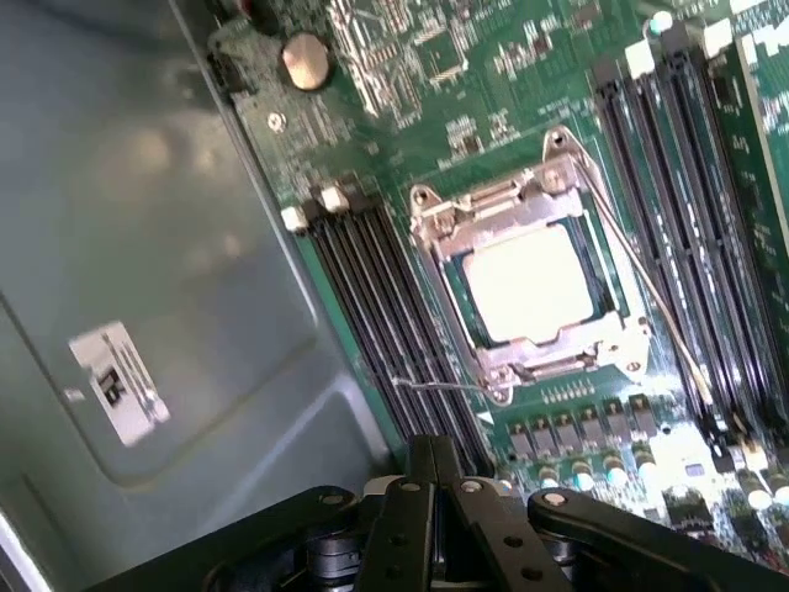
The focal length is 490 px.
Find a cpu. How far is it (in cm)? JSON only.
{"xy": [529, 284], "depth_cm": 18.9}
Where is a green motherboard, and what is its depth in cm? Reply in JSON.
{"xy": [494, 61], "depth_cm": 17.5}
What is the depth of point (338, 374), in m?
0.229
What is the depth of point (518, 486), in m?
0.229
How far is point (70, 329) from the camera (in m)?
0.120
